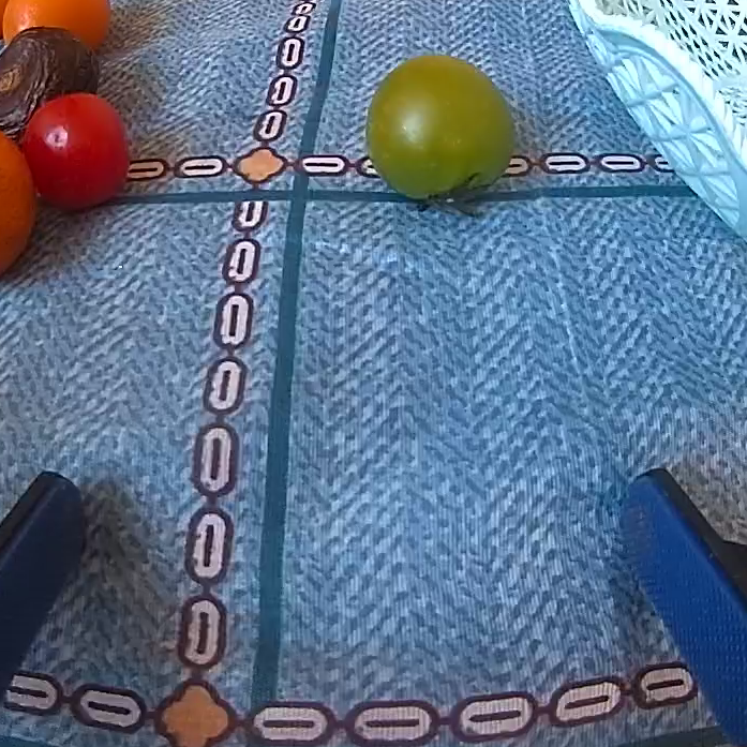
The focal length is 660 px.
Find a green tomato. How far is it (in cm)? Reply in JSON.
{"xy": [441, 132], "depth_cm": 13.7}
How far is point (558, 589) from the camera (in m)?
0.099
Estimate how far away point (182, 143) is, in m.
0.170
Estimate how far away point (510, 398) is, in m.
0.123
